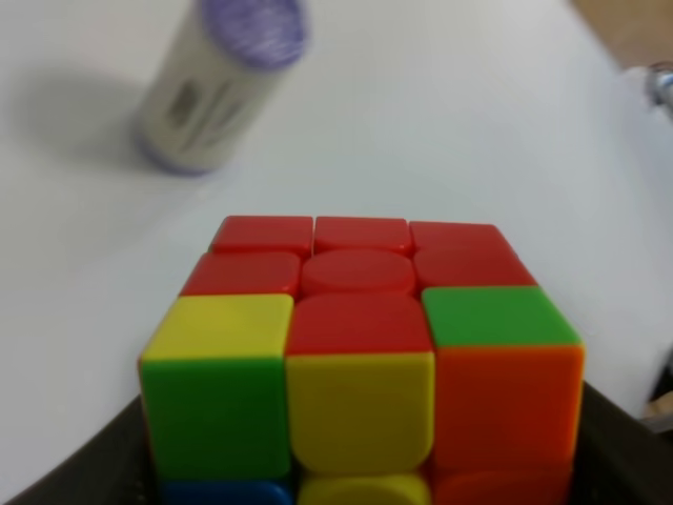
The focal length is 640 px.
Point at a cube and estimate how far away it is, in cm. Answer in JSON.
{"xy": [211, 362], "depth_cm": 7.7}
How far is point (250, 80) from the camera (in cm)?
33.1
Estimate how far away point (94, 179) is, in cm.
35.9
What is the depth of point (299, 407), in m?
0.079
